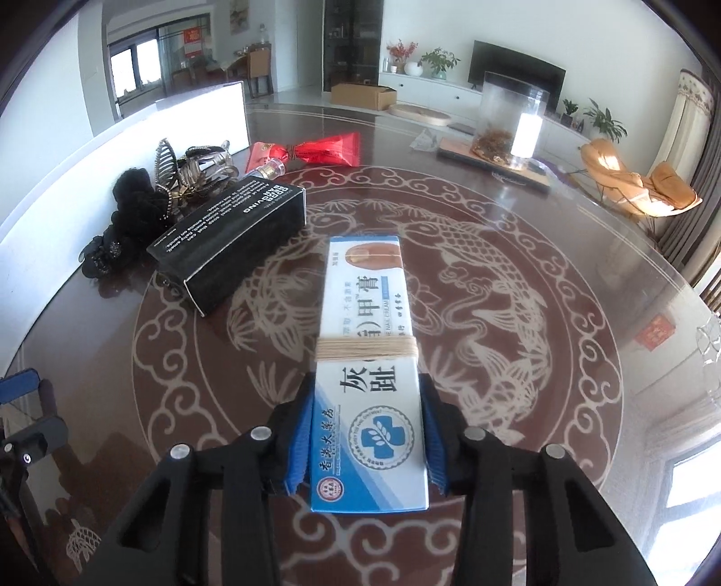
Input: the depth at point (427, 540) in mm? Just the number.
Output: 85
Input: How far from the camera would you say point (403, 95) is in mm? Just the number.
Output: 2192
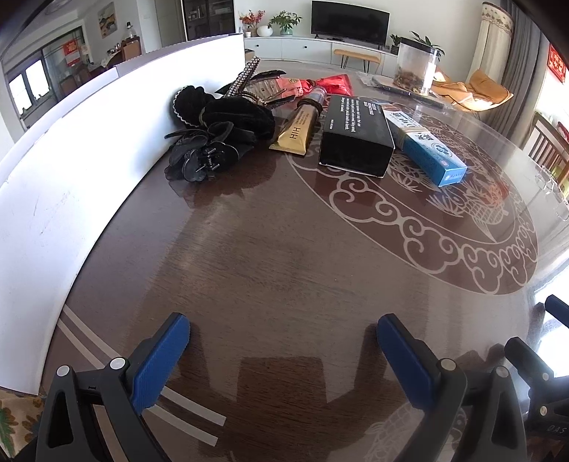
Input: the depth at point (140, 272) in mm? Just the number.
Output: 126
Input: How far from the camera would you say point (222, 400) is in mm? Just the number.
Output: 85
